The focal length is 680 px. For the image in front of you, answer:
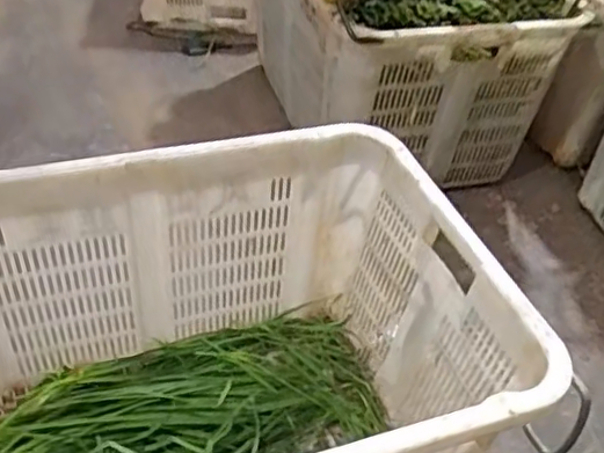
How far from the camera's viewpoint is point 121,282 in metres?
0.945

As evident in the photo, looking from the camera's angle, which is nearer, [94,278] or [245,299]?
[94,278]

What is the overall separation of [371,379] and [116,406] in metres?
0.389

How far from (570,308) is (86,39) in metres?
1.341

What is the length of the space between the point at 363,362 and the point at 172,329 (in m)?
0.306

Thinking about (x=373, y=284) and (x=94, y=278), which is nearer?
(x=94, y=278)

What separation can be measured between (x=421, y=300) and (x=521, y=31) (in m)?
0.585

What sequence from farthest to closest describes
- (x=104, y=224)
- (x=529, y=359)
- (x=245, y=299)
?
(x=245, y=299) → (x=104, y=224) → (x=529, y=359)

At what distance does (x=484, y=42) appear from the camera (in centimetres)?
122.7

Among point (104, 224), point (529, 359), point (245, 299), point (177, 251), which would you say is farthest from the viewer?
point (245, 299)

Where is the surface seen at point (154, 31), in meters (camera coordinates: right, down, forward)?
(-0.414, -0.530, 1.978)

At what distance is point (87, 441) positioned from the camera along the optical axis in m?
0.836

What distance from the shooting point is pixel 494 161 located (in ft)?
4.811

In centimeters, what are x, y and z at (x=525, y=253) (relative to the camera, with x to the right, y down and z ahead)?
(44.8, 6.0, 138.8)

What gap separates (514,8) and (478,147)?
25.7cm

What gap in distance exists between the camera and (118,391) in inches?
36.57

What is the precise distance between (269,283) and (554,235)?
71.1 centimetres

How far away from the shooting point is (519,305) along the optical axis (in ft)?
2.398

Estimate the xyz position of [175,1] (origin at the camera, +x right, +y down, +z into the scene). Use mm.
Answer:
(-364, -624, 2034)

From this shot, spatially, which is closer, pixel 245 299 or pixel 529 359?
pixel 529 359

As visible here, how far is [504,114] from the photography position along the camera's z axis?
4.570 feet

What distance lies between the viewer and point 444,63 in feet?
4.084

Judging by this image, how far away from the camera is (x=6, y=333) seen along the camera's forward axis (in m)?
0.921
